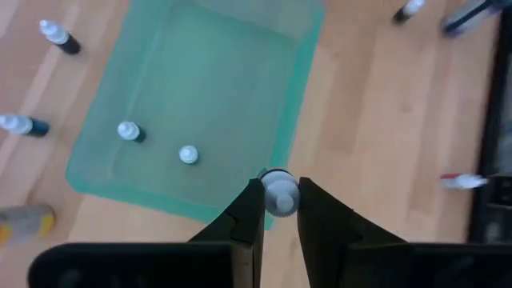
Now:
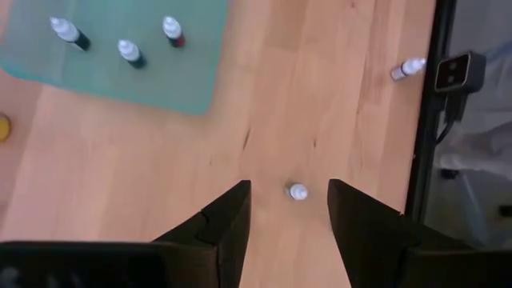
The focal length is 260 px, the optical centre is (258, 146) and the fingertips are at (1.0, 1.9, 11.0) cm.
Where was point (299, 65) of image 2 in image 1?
[351, 169]
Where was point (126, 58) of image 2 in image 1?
[185, 161]
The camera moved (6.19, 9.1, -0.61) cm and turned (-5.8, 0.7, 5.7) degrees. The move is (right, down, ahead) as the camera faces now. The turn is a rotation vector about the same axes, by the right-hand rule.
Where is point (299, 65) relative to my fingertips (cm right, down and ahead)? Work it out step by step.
In image 1: (351, 169)
Lens distortion: small
With the camera's turn undone = (351, 169) rotated by (5.8, -0.7, -5.7) degrees = (348, 133)
Parallax in y = 133 − 65 = 68 px
Pixels from centre = 133 − 146 = -13 px
Depth = (focal length × move down − pixels from centre × move ahead) / parallax = (260 × 9.1 − (-13) × (-0.61)) / 68 = (2366 − 7.93) / 68 = 2358.07 / 68 = 34.7 cm
Right of the camera = (x − centre x) × depth / focal length = (299 − 258) × 34.7 / 260 = 5.5 cm
Down from the camera = (y − centre y) × depth / focal length = (65 − 146) × 34.7 / 260 = -10.8 cm
Offset = (right, down, depth) − fingertips = (5.5, -10.8, 34.7) − (1.0, 1.9, 11.0) = (4.5, -12.7, 23.7) cm
Would the fingertips close on that exact spot? no
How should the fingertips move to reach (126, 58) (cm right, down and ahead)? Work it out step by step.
In image 1: (185, 161)
Lens distortion: small
With the camera's turn undone = (185, 161) rotated by (5.8, -0.7, -5.7) degrees = (182, 142)
Parallax in y = 142 − 58 = 84 px
Pixels from centre = 142 − 146 = -4 px
Depth = (focal length × move down − pixels from centre × move ahead) / parallax = (260 × 9.1 − (-4) × (-0.61)) / 84 = (2366 − 2.44) / 84 = 2363.56 / 84 = 28.1 cm
Right of the camera = (x − centre x) × depth / focal length = (126 − 258) × 28.1 / 260 = -14.3 cm
Down from the camera = (y − centre y) × depth / focal length = (58 − 146) × 28.1 / 260 = -9.5 cm
Offset = (right, down, depth) − fingertips = (-14.3, -9.5, 28.1) − (1.0, 1.9, 11.0) = (-15.3, -11.4, 17.1) cm
Would the fingertips close on that exact spot? no
